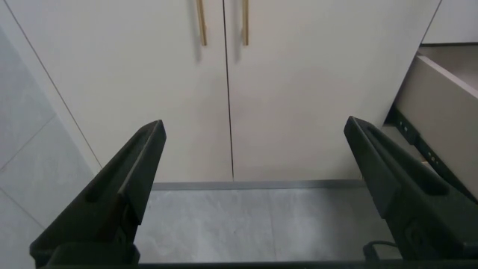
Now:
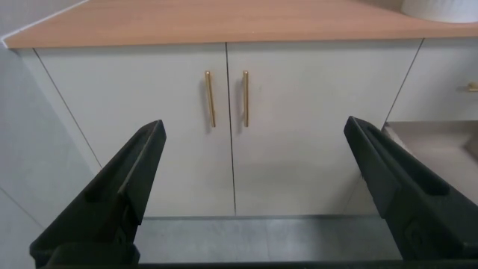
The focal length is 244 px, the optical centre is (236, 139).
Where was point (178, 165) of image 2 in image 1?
[164, 109]
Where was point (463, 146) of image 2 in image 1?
out of view
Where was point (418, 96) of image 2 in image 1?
out of view
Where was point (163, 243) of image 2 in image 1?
[149, 215]
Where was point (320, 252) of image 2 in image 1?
[331, 226]
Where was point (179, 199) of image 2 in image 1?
[167, 159]
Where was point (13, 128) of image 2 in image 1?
out of view
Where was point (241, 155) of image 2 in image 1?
[240, 94]
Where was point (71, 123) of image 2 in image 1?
[27, 47]
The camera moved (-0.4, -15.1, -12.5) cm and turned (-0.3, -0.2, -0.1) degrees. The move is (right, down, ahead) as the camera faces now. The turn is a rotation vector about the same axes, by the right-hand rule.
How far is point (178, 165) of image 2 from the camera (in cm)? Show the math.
Match in image 1: (164, 109)
Lens distortion: small
Corrected for the turn = (164, 109) rotated by (0.3, 0.2, 0.1) degrees = (165, 108)
Shift in y = 108 − 165 = -57 px
Pixels from centre = 108 − 139 = -31 px
Depth = (focal length × move down − pixels from centre × move ahead) / shift = (244 × (-15.1) − (-31) × (-12.5)) / (-57) = (-3684.4 − 387.5) / (-57) = -4071.9 / (-57) = 71.4 cm
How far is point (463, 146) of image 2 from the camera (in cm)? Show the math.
Match in image 1: out of view, so can't triangulate
Depth ≈ 76.5 cm
